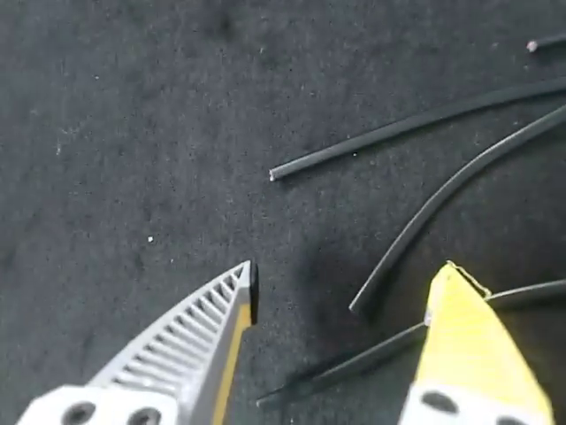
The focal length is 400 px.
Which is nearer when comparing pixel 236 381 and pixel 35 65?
pixel 236 381

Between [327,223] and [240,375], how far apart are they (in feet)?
0.203

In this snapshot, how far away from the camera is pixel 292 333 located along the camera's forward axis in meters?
0.140

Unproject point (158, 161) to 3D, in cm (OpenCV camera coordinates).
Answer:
(-4.7, -1.9, 16.5)

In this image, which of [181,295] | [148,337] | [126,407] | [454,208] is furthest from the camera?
[181,295]

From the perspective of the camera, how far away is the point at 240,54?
0.528 ft

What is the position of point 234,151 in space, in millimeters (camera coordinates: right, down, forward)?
(-15, -21, 156)

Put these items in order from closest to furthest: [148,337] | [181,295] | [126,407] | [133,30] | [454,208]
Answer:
[126,407] < [148,337] < [454,208] < [181,295] < [133,30]

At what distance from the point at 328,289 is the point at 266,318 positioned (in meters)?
0.024

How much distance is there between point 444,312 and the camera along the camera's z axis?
0.099m

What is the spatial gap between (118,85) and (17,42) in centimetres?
6.7

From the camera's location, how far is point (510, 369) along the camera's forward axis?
0.266 feet

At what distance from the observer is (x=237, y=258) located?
149 millimetres

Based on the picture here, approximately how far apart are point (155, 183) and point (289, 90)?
65mm

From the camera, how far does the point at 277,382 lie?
0.139 m

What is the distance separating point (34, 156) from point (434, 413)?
7.33 inches

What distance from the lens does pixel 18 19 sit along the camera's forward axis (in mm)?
198

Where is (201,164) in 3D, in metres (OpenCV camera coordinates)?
(-0.028, -0.017, 0.159)

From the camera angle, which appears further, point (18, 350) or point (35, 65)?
point (35, 65)

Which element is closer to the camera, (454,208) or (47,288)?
(454,208)

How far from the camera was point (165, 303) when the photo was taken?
6.09 inches

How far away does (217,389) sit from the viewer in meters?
0.089

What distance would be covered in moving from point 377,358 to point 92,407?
0.090m
